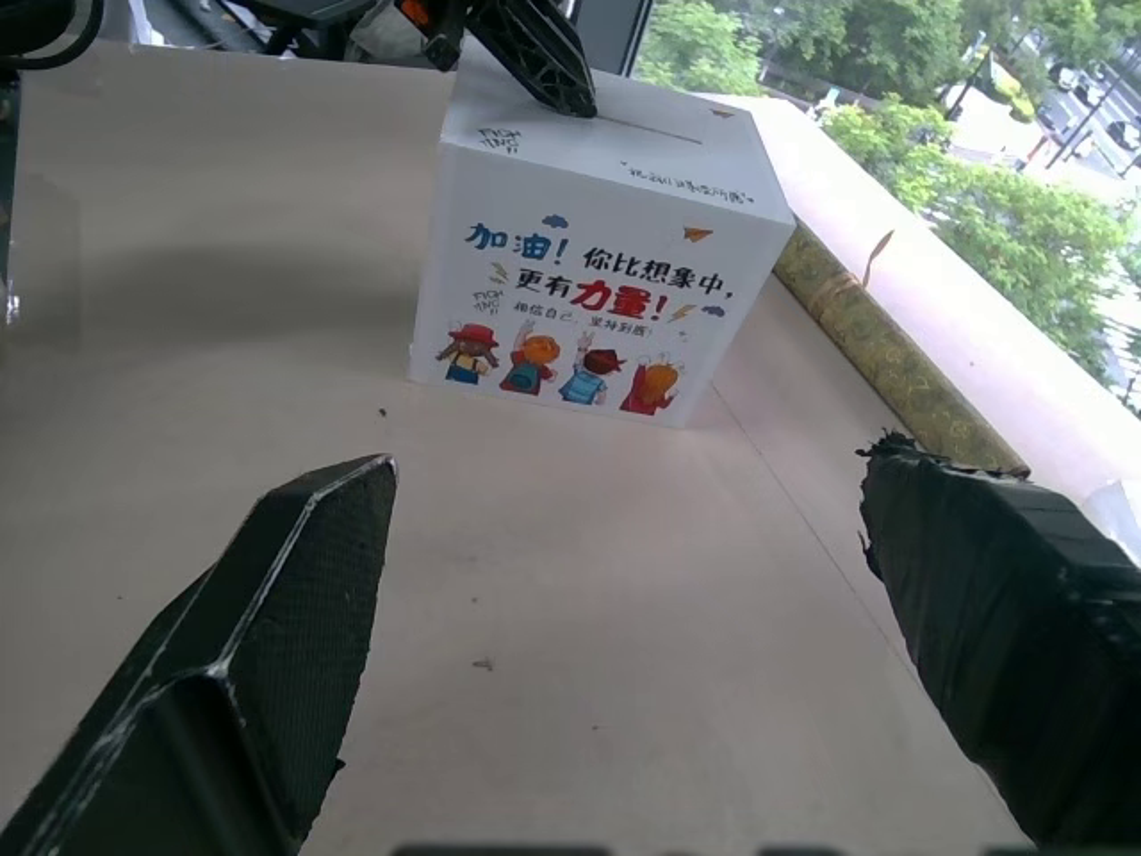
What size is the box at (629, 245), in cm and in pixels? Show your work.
Physical size ≈ 17.0 cm
Endpoints: (433, 208), (767, 272)
Size in the image = sqrt((767 - 433)^2 + (272 - 208)^2) = 340 px
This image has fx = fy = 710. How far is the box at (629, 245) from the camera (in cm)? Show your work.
Distance from the camera = focal length * physical size / size in the image = 710 * 17.0 / 340 = 35.5 cm
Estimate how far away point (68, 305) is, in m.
0.36
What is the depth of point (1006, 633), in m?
0.07
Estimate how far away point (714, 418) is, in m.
0.44
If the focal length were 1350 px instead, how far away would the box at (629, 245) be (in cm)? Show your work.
Distance from the camera = focal length * physical size / size in the image = 1350 * 17.0 / 340 = 67.5 cm
